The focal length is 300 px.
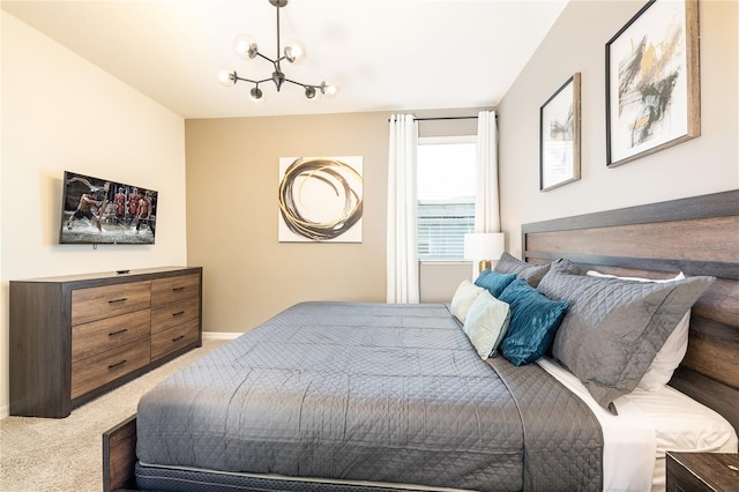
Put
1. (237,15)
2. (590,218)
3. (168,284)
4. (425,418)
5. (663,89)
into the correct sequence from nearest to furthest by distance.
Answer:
(425,418) < (663,89) < (590,218) < (237,15) < (168,284)

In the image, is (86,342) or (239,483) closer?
(239,483)

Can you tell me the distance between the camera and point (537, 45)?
239 centimetres

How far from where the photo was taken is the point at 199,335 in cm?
349

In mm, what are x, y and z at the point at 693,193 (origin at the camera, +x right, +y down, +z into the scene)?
(1168, -189, 1092)

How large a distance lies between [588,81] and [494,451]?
1.97 meters

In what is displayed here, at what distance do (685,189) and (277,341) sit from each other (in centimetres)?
191

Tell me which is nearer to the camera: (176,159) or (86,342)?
(86,342)

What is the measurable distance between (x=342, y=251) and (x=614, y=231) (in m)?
2.63

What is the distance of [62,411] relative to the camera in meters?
2.04

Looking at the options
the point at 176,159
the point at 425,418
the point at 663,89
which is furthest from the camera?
the point at 176,159

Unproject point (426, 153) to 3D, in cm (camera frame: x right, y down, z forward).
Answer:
(68, -111, 360)

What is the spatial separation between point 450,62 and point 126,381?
3.87m

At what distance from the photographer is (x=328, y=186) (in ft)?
11.8

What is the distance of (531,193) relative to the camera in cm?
254

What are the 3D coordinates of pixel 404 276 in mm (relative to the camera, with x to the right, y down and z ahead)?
(401, 349, 3451)

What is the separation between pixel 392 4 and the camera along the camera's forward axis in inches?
77.4

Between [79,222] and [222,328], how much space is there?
1871 millimetres

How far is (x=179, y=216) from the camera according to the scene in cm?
370

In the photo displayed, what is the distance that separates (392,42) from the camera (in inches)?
91.6

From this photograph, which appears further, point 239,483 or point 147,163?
point 147,163

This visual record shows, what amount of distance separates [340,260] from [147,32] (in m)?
2.57

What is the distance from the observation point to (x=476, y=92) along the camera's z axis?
314cm
